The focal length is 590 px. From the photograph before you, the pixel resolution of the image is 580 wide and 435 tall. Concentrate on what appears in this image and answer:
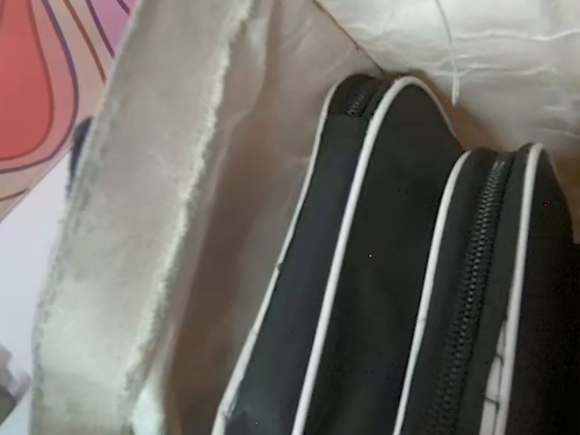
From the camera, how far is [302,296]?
169 mm

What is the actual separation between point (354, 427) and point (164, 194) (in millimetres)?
76

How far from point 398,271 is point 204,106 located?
6.8 centimetres

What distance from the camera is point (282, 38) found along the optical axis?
17.6cm

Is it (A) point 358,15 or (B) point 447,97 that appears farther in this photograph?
(B) point 447,97

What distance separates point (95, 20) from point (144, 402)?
40.6 centimetres

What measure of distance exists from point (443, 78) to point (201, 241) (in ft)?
0.31

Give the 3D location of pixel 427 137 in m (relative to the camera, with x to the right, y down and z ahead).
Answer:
(0.044, -0.024, 0.181)

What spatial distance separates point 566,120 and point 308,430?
131 millimetres

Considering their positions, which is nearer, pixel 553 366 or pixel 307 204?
pixel 553 366

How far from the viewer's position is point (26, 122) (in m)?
0.54

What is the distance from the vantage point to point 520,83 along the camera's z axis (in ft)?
0.61

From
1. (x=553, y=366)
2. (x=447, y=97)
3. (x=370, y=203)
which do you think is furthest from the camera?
(x=447, y=97)

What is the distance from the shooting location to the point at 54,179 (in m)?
0.48

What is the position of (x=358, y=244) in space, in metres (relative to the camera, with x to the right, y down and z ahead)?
(0.020, 0.007, 0.168)

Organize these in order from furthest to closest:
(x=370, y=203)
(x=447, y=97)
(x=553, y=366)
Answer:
1. (x=447, y=97)
2. (x=370, y=203)
3. (x=553, y=366)

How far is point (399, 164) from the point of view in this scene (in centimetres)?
17.5

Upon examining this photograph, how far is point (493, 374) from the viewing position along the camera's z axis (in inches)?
5.42

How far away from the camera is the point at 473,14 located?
0.553ft

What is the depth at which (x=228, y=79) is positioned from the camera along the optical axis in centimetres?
17.0

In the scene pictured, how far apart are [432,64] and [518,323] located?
0.09 m

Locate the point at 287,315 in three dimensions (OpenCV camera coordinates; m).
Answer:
(0.001, 0.025, 0.170)
